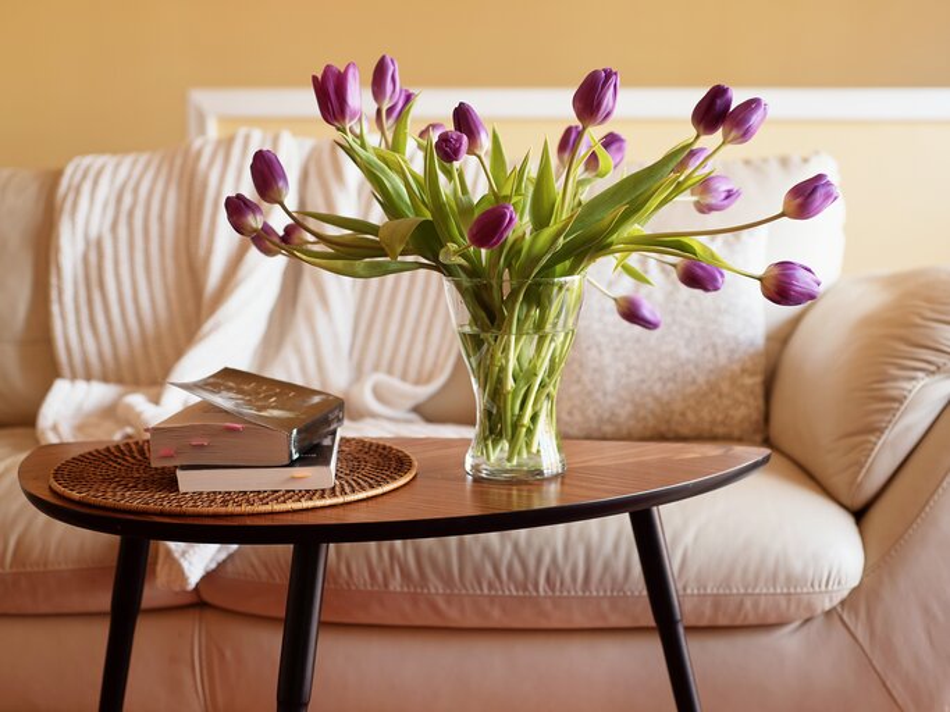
How long would the clear glass vase at (515,370) be if I held it up to a ruler, in m? Answer in JSON. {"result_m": 0.20}
Length of the sofa seat cushion at (589,565) (longest side), in m? Answer in JSON. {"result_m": 0.81}
Depth comparison between the clear glass vase at (515,370) and the sofa seat cushion at (589,565): which is farther? Answer in JSON. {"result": "sofa seat cushion"}
Could you work out the distance between the clear glass vase at (515,370) and the sofa seat cushion at (589,565), in m? Answer in JSON. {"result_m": 0.45}
If you measured the hardcover book at (245,422) with a tape, what would you get along its longest side, in m? Answer in JSON. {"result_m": 0.19}
Which object, the round woven placemat at (164,497) or the tulip bouquet at (520,235), has the longer longest side? Answer in JSON. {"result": "tulip bouquet"}
